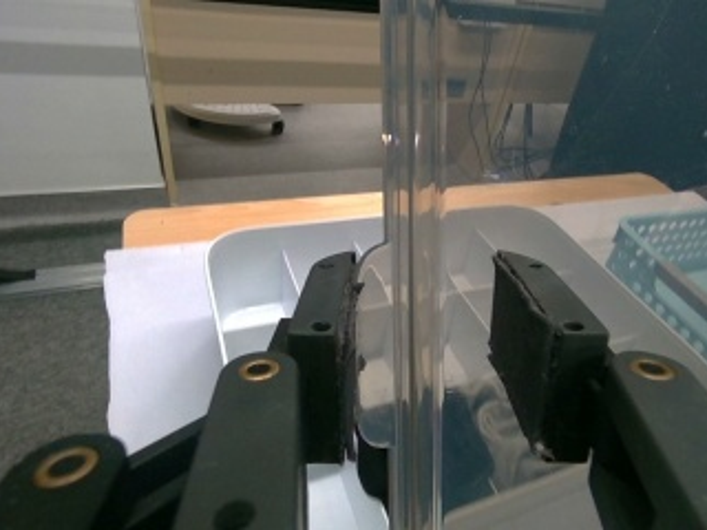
From the viewpoint of this photo, point column 206, row 171 is 5.7 feet away.
Seen from the camera, point column 146, row 199 lies at a depth of 5.0 feet.
The image puts point column 690, row 118 at a depth of 0.5 feet.
In camera coordinates, point column 370, row 89 has a depth of 5.3 feet.
Between point column 235, row 45 and point column 149, row 285, the lens is nearest to point column 149, row 285.
